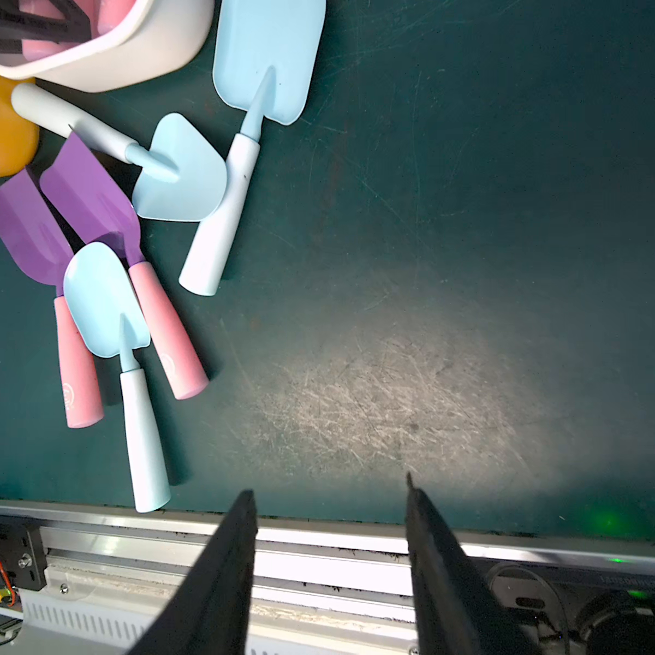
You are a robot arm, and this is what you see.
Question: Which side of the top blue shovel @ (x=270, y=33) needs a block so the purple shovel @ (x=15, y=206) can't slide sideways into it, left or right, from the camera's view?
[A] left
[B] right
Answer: [A] left

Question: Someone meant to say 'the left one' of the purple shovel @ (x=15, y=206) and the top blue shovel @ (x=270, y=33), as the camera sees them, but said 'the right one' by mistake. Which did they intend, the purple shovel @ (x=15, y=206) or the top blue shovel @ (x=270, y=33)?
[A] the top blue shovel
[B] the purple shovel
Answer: [B] the purple shovel

